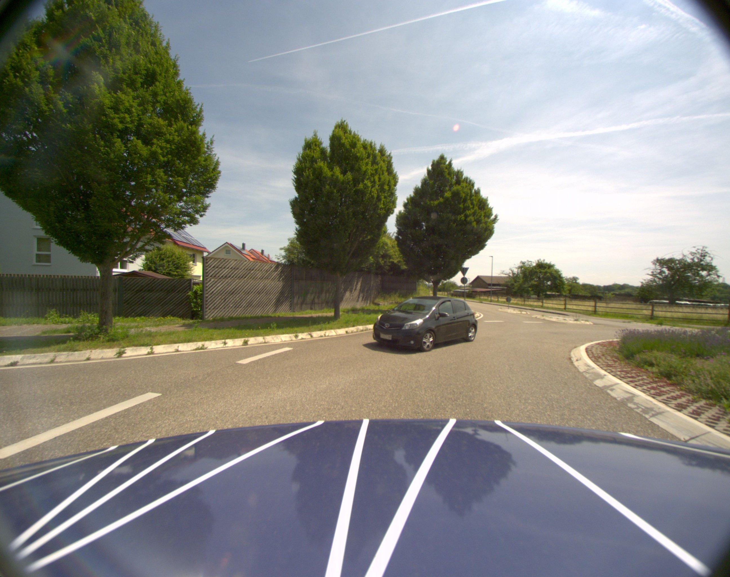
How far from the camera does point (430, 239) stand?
16.7 meters

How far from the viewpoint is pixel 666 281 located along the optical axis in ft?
109

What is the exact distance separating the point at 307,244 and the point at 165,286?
333 inches

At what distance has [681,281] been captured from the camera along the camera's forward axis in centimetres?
3345

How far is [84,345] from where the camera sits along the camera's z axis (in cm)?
639

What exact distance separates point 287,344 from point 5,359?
18.6ft

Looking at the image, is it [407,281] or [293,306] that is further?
[407,281]

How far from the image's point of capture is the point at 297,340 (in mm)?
8080

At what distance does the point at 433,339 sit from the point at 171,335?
8.00 meters

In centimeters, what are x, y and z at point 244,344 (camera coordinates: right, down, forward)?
(-341, 149, 716)

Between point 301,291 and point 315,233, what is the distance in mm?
6001

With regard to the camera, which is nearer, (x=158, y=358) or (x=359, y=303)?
(x=158, y=358)

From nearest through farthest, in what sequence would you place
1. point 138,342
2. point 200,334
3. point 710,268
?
point 138,342 < point 200,334 < point 710,268

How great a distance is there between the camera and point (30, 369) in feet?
16.7

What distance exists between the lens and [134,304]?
43.0ft

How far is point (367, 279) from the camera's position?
25484 millimetres

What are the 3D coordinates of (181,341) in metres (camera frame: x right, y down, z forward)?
(-5.13, 1.40, 7.12)

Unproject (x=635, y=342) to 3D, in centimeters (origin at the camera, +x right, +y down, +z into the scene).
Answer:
(643, 122, 612)

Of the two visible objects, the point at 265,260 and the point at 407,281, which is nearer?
the point at 407,281

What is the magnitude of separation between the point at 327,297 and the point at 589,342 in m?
14.1

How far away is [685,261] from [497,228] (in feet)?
109

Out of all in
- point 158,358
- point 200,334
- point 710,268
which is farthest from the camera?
point 710,268

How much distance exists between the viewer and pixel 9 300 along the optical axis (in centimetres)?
1143
